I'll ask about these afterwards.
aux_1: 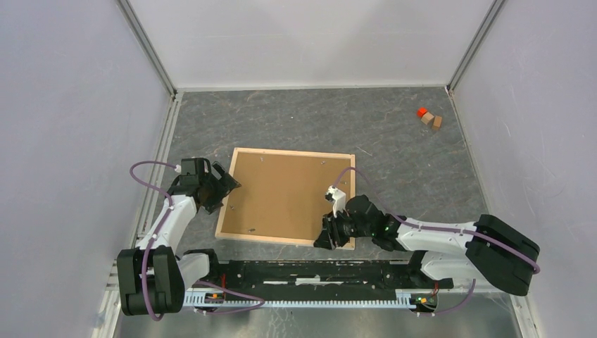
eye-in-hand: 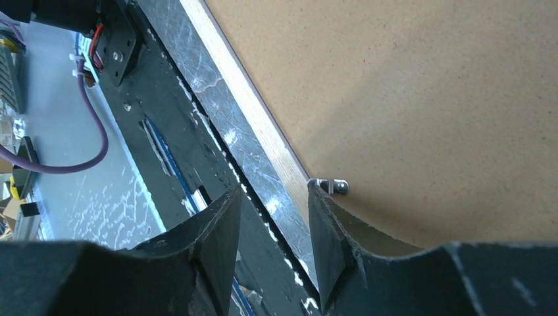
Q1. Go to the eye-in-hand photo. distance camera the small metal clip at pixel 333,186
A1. 16cm

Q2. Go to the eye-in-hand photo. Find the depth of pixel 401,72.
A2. 13cm

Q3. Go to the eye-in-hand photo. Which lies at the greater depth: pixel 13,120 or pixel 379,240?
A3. Pixel 13,120

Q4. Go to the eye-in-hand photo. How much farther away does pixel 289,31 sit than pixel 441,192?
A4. 4cm

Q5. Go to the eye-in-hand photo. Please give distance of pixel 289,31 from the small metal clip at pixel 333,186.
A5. 9cm

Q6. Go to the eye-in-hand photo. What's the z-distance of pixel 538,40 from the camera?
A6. 10cm

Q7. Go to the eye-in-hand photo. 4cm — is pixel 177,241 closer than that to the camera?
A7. No

